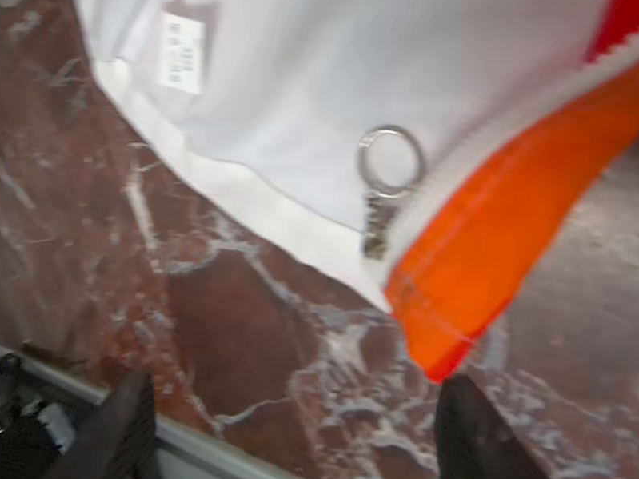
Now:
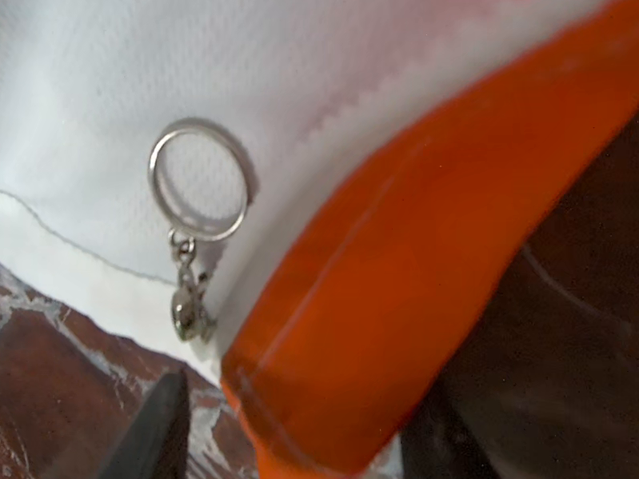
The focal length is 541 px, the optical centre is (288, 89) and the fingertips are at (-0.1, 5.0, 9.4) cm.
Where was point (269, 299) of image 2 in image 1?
[426, 238]
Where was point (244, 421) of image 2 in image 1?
[395, 321]
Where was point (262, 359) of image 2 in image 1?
[418, 274]
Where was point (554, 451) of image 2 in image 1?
[594, 339]
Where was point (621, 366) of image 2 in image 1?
[633, 283]
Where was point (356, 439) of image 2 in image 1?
[476, 315]
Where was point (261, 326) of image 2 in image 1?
[419, 255]
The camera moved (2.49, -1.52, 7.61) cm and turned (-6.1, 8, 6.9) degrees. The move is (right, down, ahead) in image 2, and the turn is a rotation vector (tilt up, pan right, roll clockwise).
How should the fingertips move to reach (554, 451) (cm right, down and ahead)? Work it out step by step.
Same point in image 1: (594, 339)
Lens distortion: small
With the camera's turn undone = (594, 339) rotated by (6.1, -8, -6.9) degrees = (513, 229)
Parallax in y = 229 - 451 = -222 px
Pixels from centre = 229 - 89 = 140 px
Depth = (focal length × move down - pixels from centre × move ahead) / parallax = (541 × (-1.52) - 140 × 7.61) / (-222) = (-822.32 - 1065.4) / (-222) = -1887.72 / (-222) = 8.5 cm
Right of the camera ≈ 4.2 cm
Down from the camera ≈ 5.3 cm
Offset = (right, down, depth) - fingertips = (4.2, 5.3, 8.5) - (-0.1, 5.0, 9.4) = (4.3, 0.3, -0.9) cm
Is that point where the fingertips would close? maybe
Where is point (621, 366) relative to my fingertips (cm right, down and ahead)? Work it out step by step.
Same point in image 1: (633, 283)
Lens distortion: small
With the camera's turn undone = (633, 283) rotated by (6.1, -8, -6.9) degrees = (543, 175)
Parallax in y = 175 - 366 = -191 px
Pixels from centre = 175 - 89 = 86 px
Depth = (focal length × move down - pixels from centre × move ahead) / parallax = (541 × (-1.52) - 86 × 7.61) / (-191) = (-822.32 - 654.46) / (-191) = -1476.78 / (-191) = 7.7 cm
Right of the camera ≈ 4.8 cm
Down from the camera ≈ 3.7 cm
Offset = (right, down, depth) - fingertips = (4.8, 3.7, 7.7) - (-0.1, 5.0, 9.4) = (4.9, -1.3, -1.7) cm
Is that point where the fingertips would close? no
